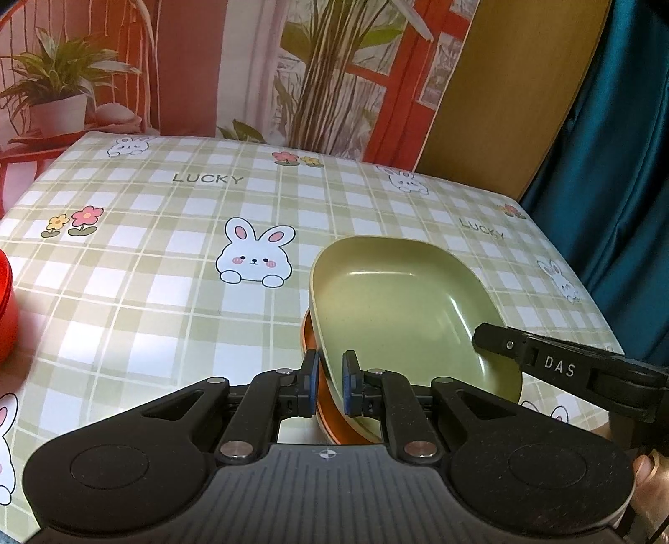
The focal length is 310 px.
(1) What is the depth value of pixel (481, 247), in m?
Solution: 0.377 m.
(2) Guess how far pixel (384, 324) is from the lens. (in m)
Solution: 0.200 m.
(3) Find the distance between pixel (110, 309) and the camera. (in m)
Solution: 0.191 m.
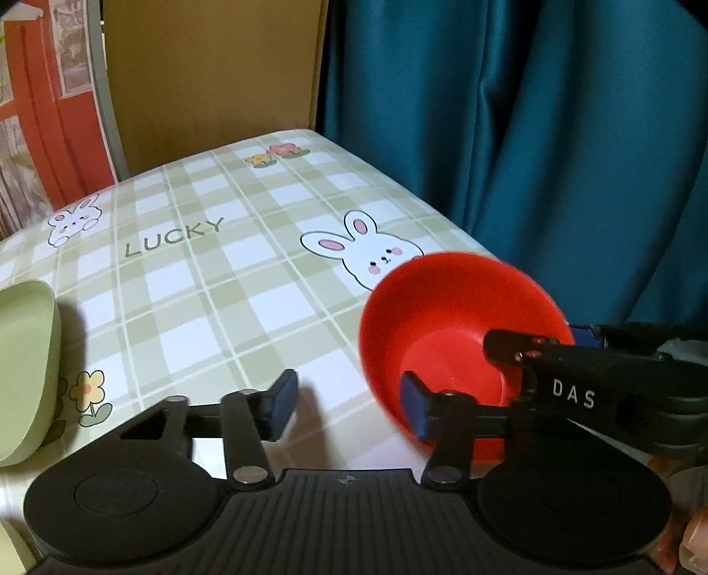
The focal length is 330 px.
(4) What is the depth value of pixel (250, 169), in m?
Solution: 0.376 m.
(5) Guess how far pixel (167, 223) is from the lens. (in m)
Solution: 0.296 m.
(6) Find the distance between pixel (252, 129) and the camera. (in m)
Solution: 0.462 m.
